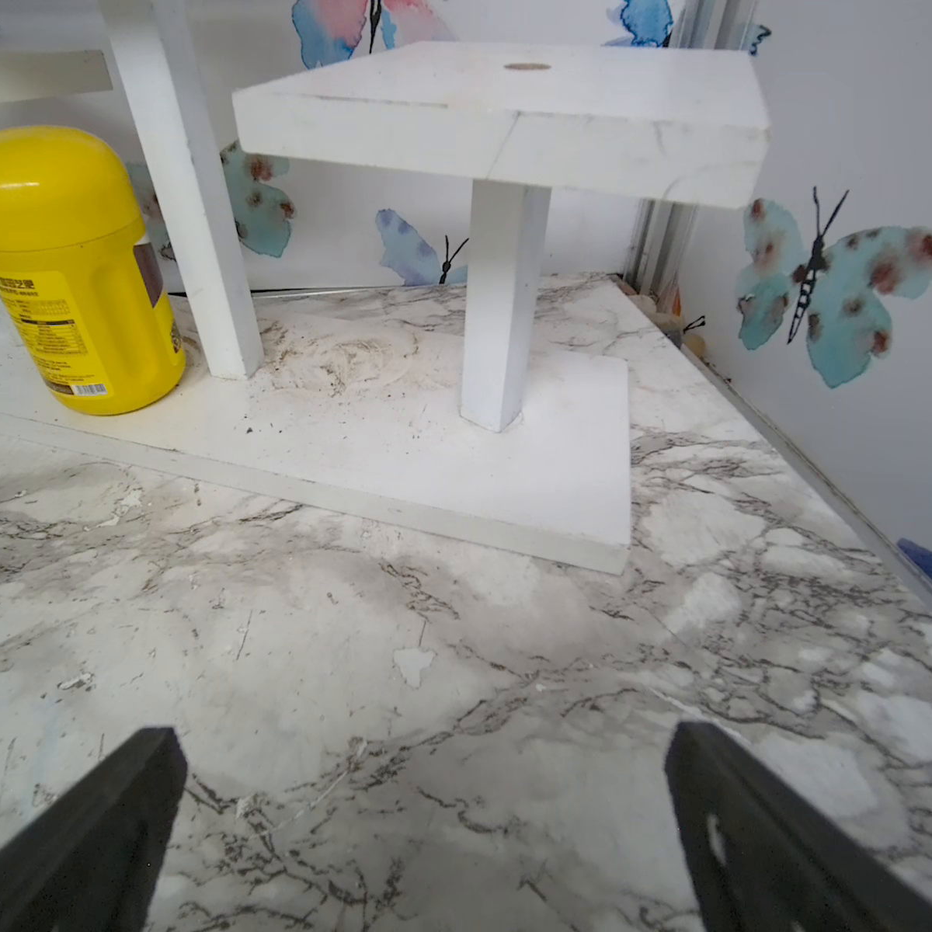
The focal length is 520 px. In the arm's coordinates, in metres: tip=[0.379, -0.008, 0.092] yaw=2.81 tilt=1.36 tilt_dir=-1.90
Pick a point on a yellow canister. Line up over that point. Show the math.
Yellow canister: pixel (36, 182)
Where the gripper would land: (411, 902)
Offset right in the image ≈ -0.159 m
Offset up in the image ≈ 0.194 m
Image right, in the arm's axes = (cos(yaw), sin(yaw)) = (cos(2.81), sin(2.81)) = (-0.946, 0.326)
Image up, in the arm's axes = (-sin(yaw), cos(yaw)) = (-0.326, -0.946)
Move = offset right * image right + offset up * image up = -0.159 * (-0.946, 0.326) + 0.194 * (-0.326, -0.946) = (0.087, -0.235) m
Goal = tip + move = (0.379, -0.008) + (0.087, -0.235) = (0.466, -0.243) m
Distance to move = sqrt(0.087^2 + (-0.235)^2) = 0.251 m
Lined up already (within 0.02 m)? 0.251 >= 0.02, so no
